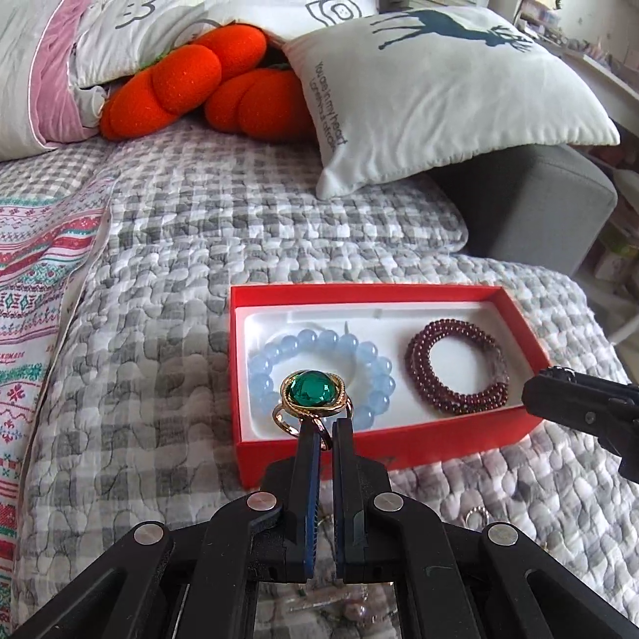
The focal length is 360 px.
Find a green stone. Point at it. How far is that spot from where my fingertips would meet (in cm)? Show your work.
Where the fingertips would meet: pixel (330, 425), depth ≈ 13.1 cm
Green stone: pixel (311, 389), depth ≈ 12.5 cm
Forward = object depth - fingertip depth = 12.5 - 13.1 = -0.6 cm
Right of the fingertips ≈ -0.7 cm
Down from the fingertips ≈ -1.4 cm
Straight-line distance = sqrt(forward^2 + right^2 + down^2) = sqrt((-0.6)^2 + (-0.7)^2 + (-1.4)^2) = 1.7 cm
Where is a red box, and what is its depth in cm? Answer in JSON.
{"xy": [404, 447], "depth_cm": 16.7}
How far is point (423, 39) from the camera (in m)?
0.345
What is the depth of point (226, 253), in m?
0.304
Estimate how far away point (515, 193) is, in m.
0.359
